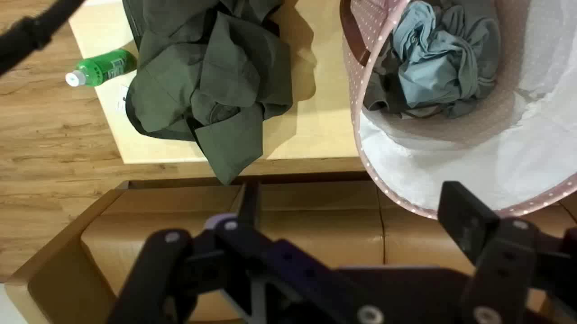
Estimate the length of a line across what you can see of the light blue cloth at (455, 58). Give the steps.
Real span ≈ 19.8 cm
Edge pixels: (399, 58), (498, 58)
Span in pixels = 498 - 399 = 99 px
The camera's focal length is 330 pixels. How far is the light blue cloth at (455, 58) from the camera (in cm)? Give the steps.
Depth = focal length * real span / span in pixels = 330 * 19.8 / 99 = 66.0 cm
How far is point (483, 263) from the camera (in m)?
0.088
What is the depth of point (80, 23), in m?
0.887
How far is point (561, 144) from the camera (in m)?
0.462
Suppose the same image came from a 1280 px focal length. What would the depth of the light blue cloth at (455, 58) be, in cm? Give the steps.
Depth = focal length * real span / span in pixels = 1280 * 19.8 / 99 = 256.0 cm
